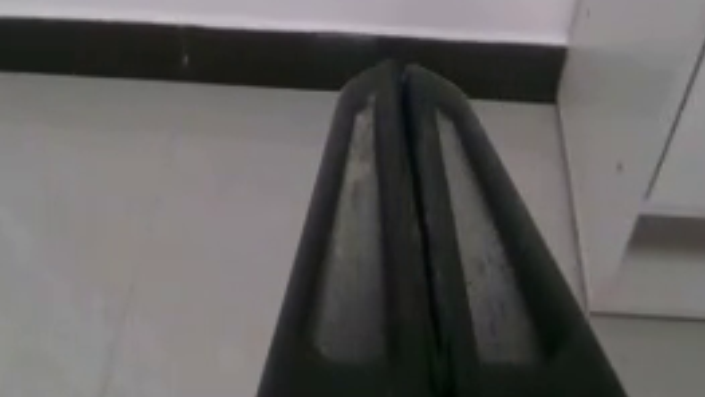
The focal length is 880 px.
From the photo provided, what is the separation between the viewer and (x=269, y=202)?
2.545ft

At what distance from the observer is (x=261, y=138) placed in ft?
2.681

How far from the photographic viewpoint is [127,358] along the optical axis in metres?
0.680

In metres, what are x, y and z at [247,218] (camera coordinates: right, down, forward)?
(-0.093, 0.016, 0.763)

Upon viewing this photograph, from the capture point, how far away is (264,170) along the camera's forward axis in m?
0.796

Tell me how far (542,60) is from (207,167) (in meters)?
0.327

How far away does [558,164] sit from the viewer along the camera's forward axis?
0.817m

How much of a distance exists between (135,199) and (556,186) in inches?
14.82

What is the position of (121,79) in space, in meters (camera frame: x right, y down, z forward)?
(-0.229, -0.118, 0.850)

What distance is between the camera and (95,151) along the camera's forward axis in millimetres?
799

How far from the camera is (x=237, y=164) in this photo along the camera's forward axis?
2.620 feet

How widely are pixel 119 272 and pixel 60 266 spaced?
0.163 ft

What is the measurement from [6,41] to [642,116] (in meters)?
0.578

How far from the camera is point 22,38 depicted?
2.676 feet

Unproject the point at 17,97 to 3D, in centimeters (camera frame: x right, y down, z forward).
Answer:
(-32.6, -9.8, 83.4)

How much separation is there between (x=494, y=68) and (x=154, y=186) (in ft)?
1.097

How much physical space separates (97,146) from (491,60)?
1.233 ft

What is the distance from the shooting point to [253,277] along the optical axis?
28.69 inches
